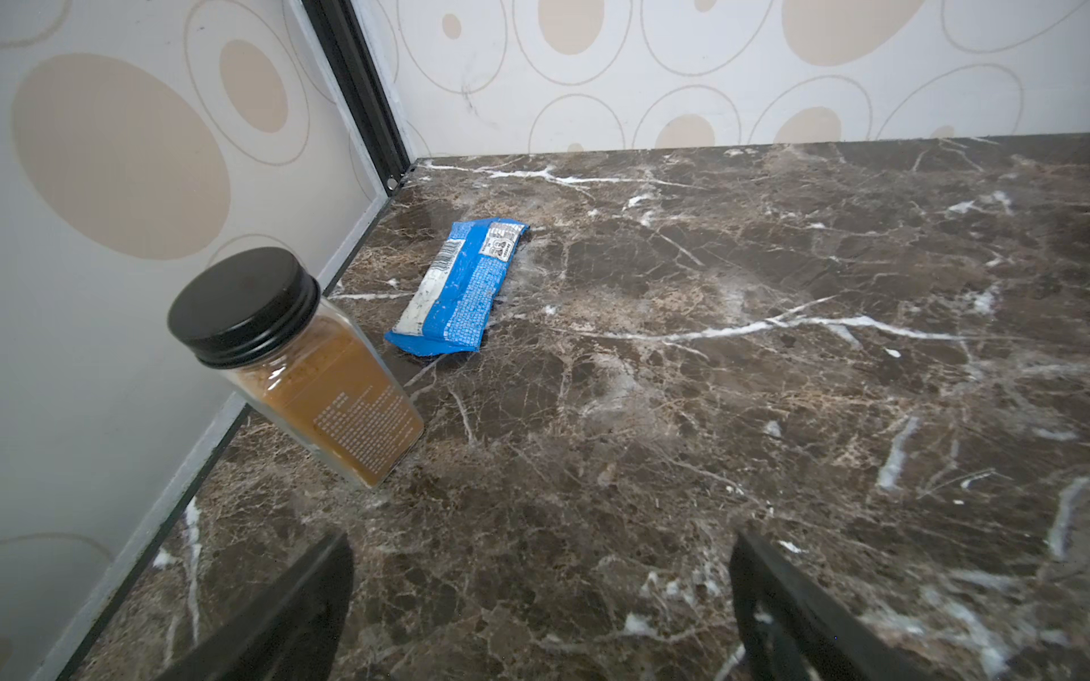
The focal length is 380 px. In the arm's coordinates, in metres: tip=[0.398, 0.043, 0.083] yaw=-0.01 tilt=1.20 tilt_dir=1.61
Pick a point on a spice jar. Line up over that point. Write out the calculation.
Spice jar: at (251, 315)
Going straight down, the gripper lands at: (562, 609)
Error right in the image ≈ -0.087 m
Error up in the image ≈ 0.058 m
Image right, in the arm's axes = (cos(yaw), sin(yaw)) = (cos(-0.01), sin(-0.01)) = (1.000, -0.010)
Image up, in the arm's axes = (-sin(yaw), cos(yaw)) = (0.010, 1.000)
Move = error right × image right + error up × image up = -0.087 × (1.000, -0.010) + 0.058 × (0.010, 1.000) = (-0.086, 0.059) m
Target = tip + move = (0.398, 0.043) + (-0.086, 0.059) = (0.312, 0.102) m
Distance to move = √((-0.086)² + 0.059²) = 0.104 m
Already lined up (within 0.02 m)? 0.104 ≥ 0.02, so no
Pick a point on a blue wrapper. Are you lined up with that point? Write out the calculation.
Blue wrapper: at (444, 318)
Going straight down, the gripper lands at: (562, 609)
Error right in the image ≈ -0.067 m
Error up in the image ≈ 0.142 m
Image right, in the arm's axes = (cos(yaw), sin(yaw)) = (cos(-0.01), sin(-0.01)) = (1.000, -0.010)
Image up, in the arm's axes = (-sin(yaw), cos(yaw)) = (0.010, 1.000)
Move = error right × image right + error up × image up = -0.067 × (1.000, -0.010) + 0.142 × (0.010, 1.000) = (-0.066, 0.143) m
Target = tip + move = (0.398, 0.043) + (-0.066, 0.143) = (0.332, 0.186) m
Distance to move = √((-0.066)² + 0.143²) = 0.157 m
Lined up (within 0.02 m)? 0.157 ≥ 0.02, so no
